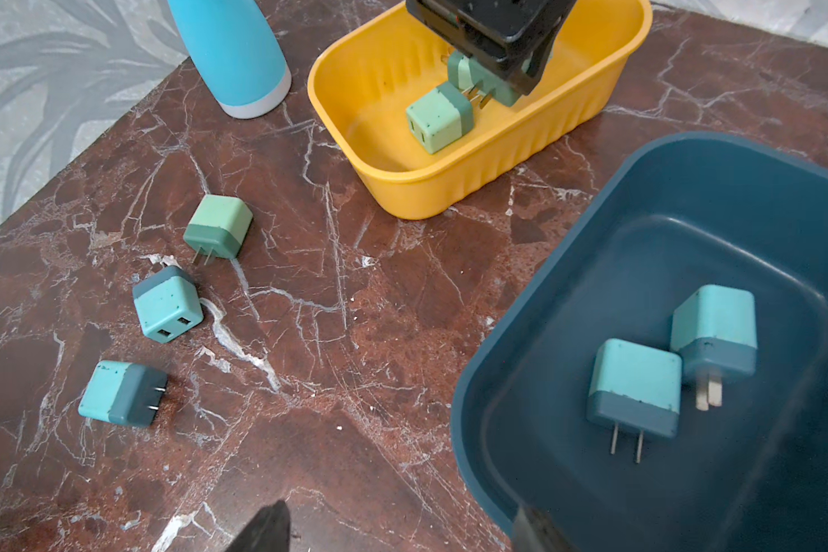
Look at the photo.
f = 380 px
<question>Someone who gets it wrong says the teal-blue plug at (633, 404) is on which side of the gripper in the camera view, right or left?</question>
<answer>left</answer>
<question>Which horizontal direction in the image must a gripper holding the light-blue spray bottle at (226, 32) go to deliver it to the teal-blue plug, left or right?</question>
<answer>right</answer>
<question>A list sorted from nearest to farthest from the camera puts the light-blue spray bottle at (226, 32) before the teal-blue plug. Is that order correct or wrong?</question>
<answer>wrong</answer>
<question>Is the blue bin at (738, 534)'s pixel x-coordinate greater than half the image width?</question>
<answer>yes</answer>
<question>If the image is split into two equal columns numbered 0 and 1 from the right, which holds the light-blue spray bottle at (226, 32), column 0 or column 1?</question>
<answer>column 1</answer>
